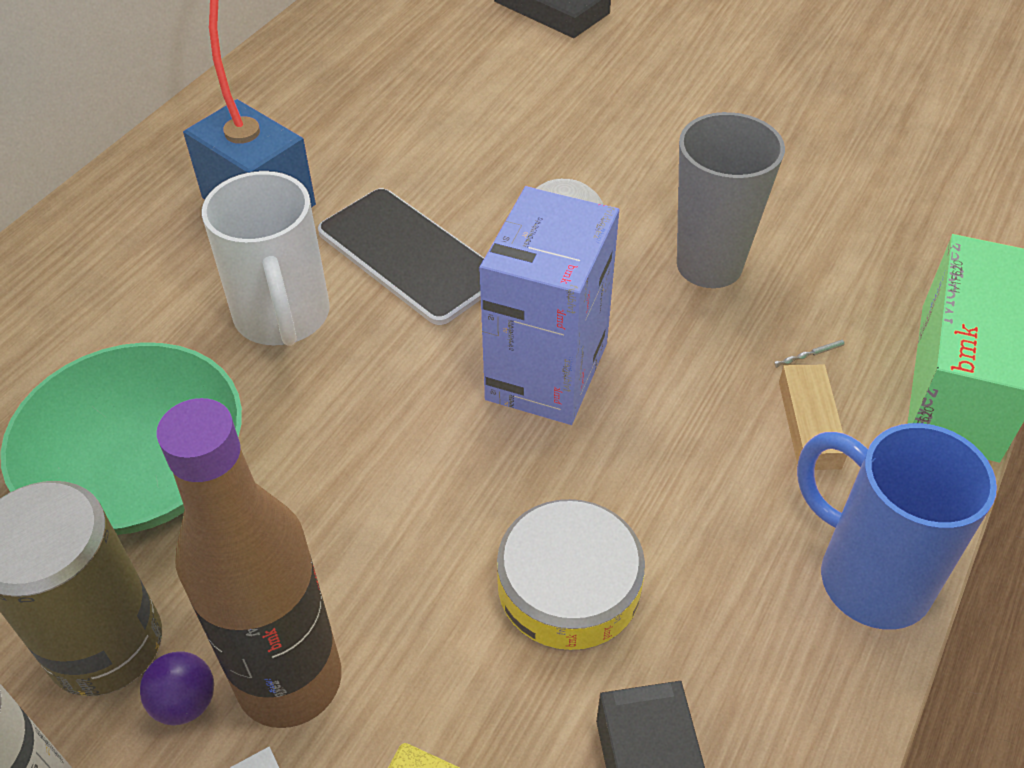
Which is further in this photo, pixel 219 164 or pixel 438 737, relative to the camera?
pixel 219 164

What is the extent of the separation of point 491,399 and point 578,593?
176 mm

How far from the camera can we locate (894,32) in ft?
3.362

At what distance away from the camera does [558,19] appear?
3.335ft

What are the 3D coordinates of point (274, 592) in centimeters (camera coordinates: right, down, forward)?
(-10.8, 9.5, 49.4)

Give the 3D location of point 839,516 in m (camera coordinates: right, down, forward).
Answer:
(0.194, 0.078, 0.644)

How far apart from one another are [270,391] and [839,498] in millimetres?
384

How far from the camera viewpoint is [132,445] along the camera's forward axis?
0.714m

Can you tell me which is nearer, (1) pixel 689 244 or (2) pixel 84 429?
(2) pixel 84 429

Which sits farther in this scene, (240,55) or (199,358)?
(240,55)

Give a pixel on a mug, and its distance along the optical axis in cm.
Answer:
[267, 257], 71.0 cm

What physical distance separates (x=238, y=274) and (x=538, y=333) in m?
0.210

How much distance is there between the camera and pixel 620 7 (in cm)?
105.5

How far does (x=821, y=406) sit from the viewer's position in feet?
2.341

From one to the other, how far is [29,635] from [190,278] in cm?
33.9

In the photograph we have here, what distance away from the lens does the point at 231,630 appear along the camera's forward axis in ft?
1.666

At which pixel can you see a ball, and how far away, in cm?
(177, 688), 57.2 cm

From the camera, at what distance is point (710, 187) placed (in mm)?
729

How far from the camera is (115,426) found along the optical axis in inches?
28.37
